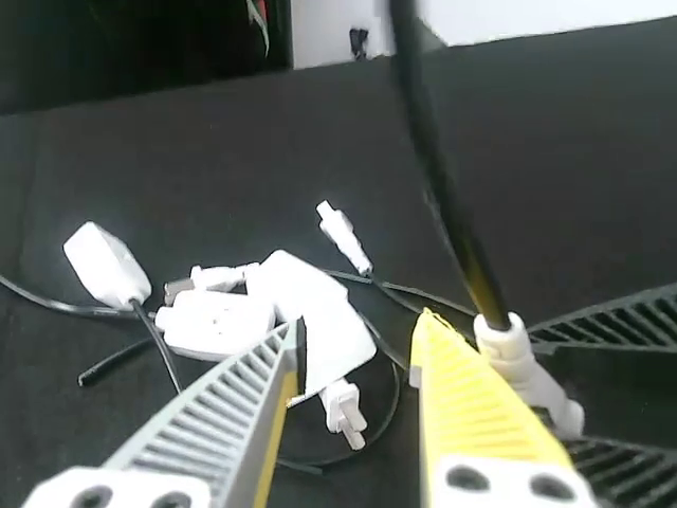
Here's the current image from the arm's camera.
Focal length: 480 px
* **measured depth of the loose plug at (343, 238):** 30.6 centimeters.
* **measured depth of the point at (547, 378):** 10.9 centimeters.
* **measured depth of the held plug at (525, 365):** 10.5 centimeters.
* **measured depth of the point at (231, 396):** 9.6 centimeters.
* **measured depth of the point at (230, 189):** 35.2 centimeters.
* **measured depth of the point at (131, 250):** 30.8 centimeters.
